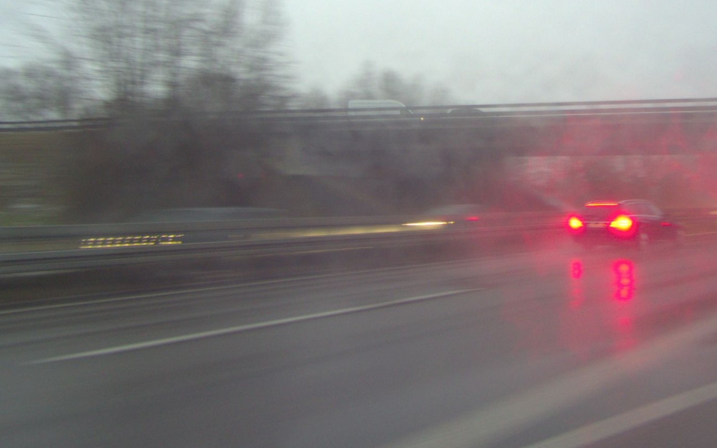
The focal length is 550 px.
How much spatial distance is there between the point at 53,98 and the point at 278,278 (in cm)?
2715

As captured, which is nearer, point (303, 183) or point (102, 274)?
point (102, 274)

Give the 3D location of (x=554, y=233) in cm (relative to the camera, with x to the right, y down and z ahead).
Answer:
(551, 25, 1551)

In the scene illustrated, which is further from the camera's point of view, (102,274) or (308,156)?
(308,156)

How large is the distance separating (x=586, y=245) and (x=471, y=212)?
3373 mm

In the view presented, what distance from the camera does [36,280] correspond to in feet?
32.6

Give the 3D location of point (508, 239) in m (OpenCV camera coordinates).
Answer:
(4.91, 0.47, 18.03)

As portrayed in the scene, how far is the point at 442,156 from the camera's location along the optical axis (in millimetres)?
50666

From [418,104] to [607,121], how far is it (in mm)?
12675

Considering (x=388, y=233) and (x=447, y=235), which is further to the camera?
(x=447, y=235)

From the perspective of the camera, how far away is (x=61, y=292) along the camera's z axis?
9.31m

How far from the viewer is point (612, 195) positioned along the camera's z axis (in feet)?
48.0

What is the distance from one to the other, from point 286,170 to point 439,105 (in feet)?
38.5

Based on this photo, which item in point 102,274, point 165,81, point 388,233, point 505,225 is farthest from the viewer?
point 165,81

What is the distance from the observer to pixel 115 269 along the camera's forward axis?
10.4m

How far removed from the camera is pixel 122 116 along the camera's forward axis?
30703mm

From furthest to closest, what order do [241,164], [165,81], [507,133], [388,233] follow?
1. [507,133]
2. [165,81]
3. [241,164]
4. [388,233]

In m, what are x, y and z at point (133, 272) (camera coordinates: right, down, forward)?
(-4.30, 0.87, 10.82)

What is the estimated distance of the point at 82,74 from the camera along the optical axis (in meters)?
33.4

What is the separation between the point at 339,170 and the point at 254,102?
12347 mm

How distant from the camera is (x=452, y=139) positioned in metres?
39.2

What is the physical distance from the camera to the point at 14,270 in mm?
9086

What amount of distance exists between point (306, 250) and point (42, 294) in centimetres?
569
